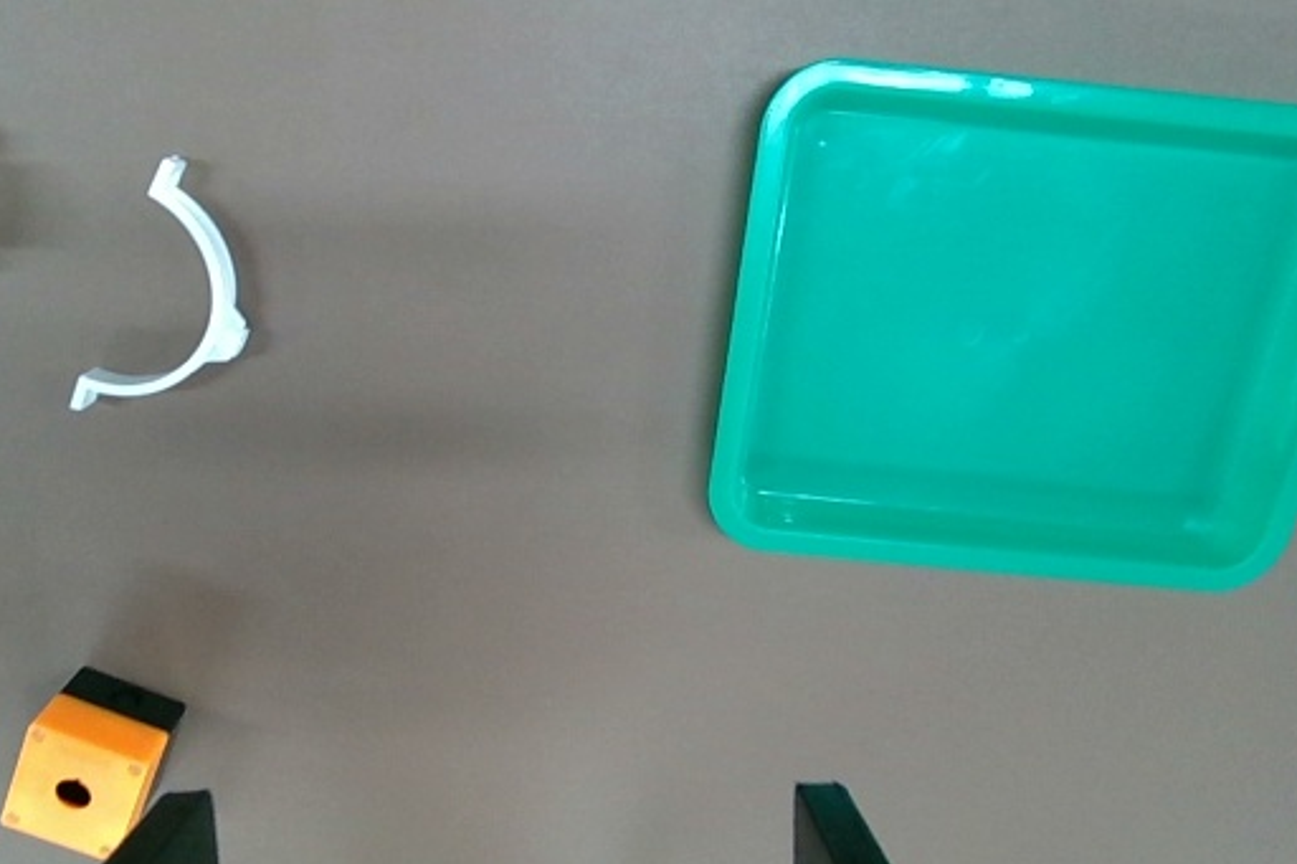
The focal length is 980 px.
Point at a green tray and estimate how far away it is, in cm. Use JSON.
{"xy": [1052, 317], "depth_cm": 53.9}
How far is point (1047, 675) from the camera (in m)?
0.610
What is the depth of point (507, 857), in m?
0.664
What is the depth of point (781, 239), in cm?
52.7
